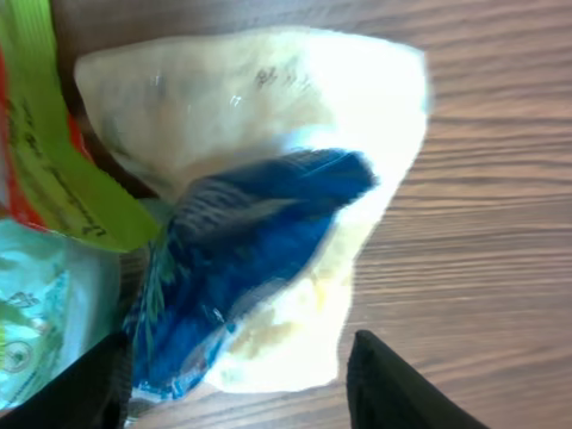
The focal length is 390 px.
To touch the green packet seen at <70, 201>, the robot must shift its gripper 4 centimetres to the left, 3 centimetres up and 3 centimetres forward.
The forward offset of the blue packet seen at <235, 246> from the gripper's fingertips along the gripper's pointing direction is 1 centimetre.
